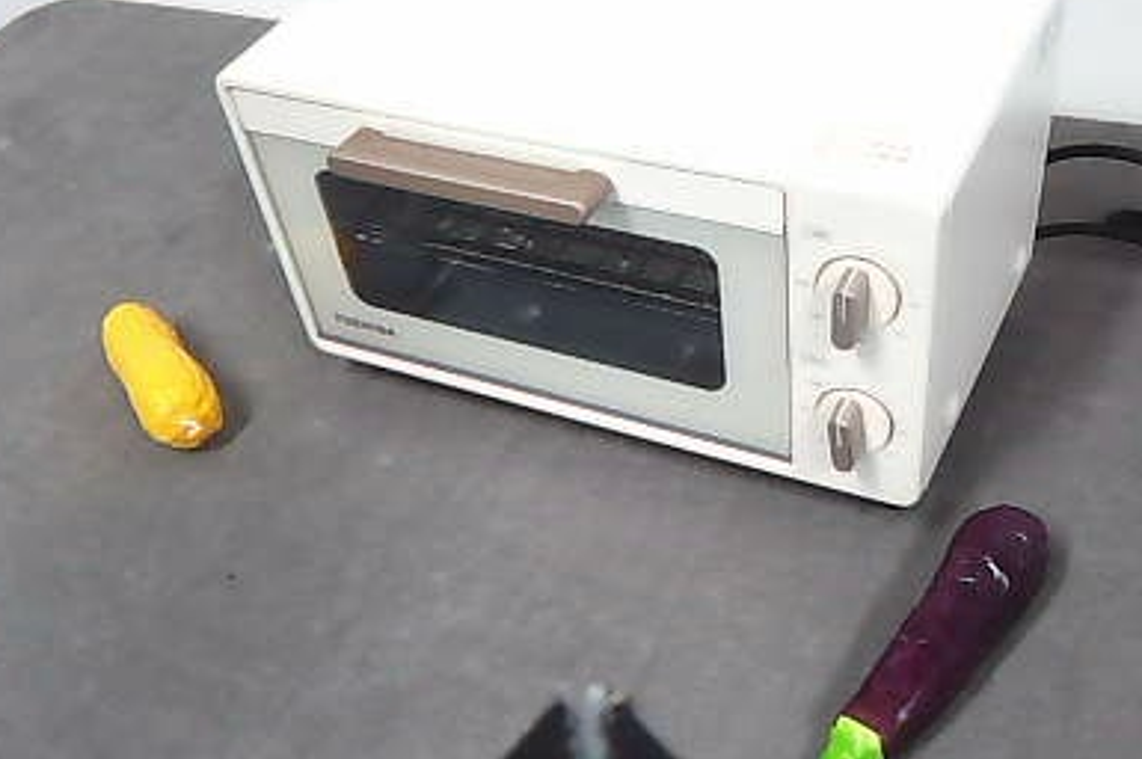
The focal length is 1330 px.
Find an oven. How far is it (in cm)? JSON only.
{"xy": [665, 182], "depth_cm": 56.6}
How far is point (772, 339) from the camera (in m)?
0.606
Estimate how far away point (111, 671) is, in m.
0.657
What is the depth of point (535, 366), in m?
0.701
